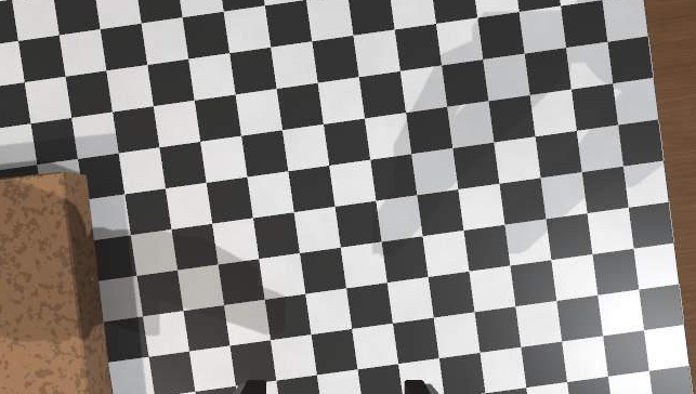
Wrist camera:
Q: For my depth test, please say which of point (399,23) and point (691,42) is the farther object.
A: Point (691,42)
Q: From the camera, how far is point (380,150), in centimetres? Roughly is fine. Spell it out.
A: Twenty-one centimetres
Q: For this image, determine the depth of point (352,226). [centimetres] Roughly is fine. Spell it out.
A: Twenty-one centimetres
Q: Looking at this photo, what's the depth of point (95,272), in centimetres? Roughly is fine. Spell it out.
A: Twenty centimetres
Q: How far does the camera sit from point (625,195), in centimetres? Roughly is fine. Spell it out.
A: Twenty-two centimetres
